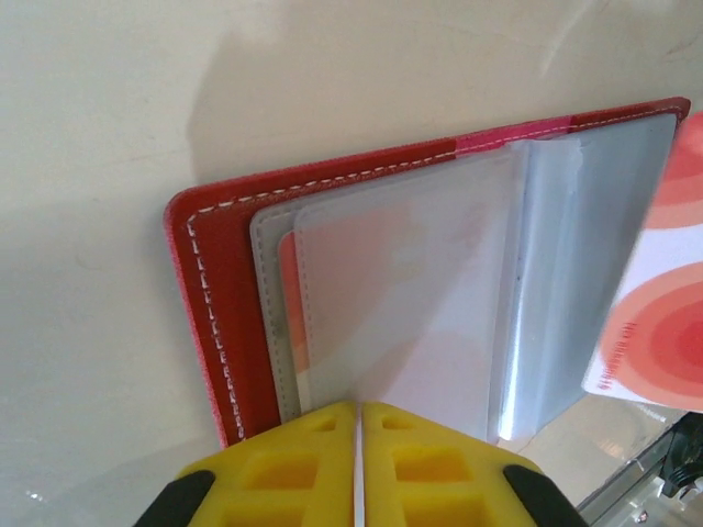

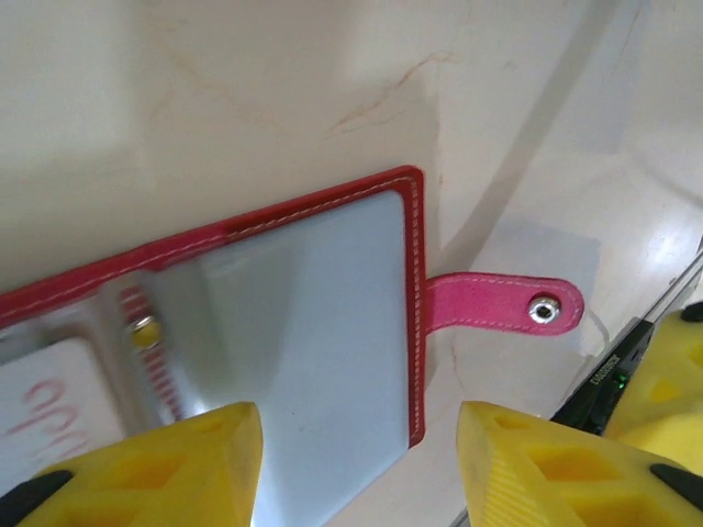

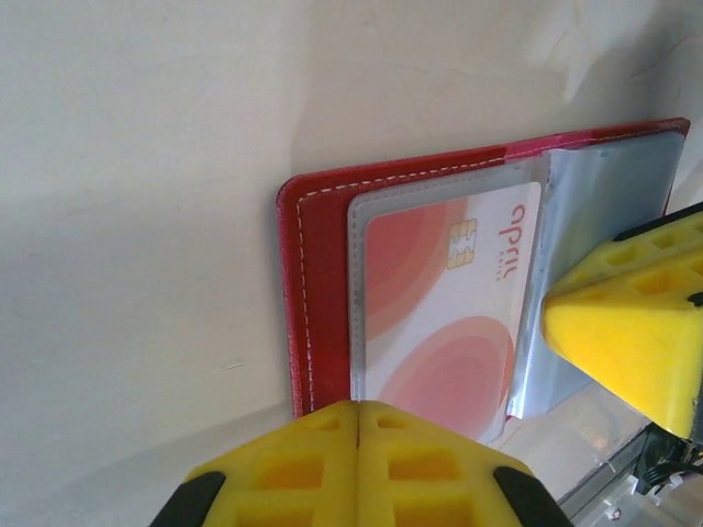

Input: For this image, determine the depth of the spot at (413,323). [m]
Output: 0.103
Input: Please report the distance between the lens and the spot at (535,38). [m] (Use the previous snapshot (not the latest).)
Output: 0.142
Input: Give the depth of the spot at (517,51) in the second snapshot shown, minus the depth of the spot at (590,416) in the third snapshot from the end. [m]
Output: -0.055
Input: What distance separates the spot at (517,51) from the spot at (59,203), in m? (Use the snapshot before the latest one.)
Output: 0.135
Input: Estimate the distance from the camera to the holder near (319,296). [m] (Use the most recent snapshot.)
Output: 0.086
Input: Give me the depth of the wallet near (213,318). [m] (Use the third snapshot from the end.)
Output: 0.070
